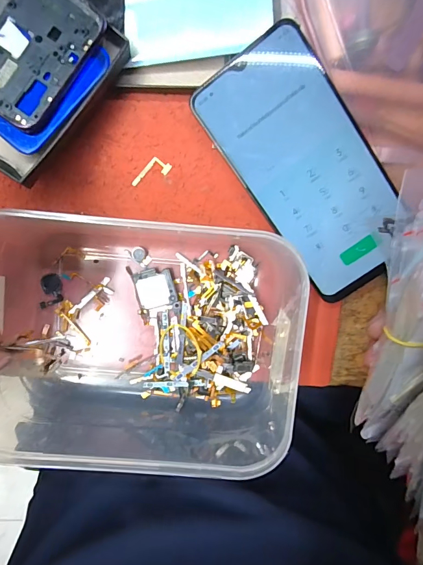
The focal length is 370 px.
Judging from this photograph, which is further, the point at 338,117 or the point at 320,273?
the point at 320,273

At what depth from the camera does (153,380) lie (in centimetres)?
24.9

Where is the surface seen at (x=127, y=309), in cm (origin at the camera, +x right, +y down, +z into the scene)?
(-5.6, 1.8, 24.4)

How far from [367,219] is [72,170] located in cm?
18.6

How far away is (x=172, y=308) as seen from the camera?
0.793 feet

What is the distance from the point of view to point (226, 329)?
242 millimetres

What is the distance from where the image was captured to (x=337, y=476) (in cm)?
30.1

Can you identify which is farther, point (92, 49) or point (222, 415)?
point (222, 415)

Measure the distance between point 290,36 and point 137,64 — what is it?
87mm

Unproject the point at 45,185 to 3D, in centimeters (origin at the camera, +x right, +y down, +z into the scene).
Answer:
(-10.6, -6.2, 23.3)

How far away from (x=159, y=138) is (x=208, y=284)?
9.7 cm

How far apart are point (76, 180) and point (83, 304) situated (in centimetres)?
8.0

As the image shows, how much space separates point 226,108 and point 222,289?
0.108 m

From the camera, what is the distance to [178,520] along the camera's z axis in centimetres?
24.5

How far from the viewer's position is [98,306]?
0.802 feet

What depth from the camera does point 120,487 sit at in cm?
28.3

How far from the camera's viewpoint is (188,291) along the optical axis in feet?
0.794

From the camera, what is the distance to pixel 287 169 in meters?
0.217

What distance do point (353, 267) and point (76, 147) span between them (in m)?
0.190

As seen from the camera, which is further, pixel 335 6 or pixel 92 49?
pixel 335 6

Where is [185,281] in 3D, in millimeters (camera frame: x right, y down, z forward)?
(-17, -1, 241)
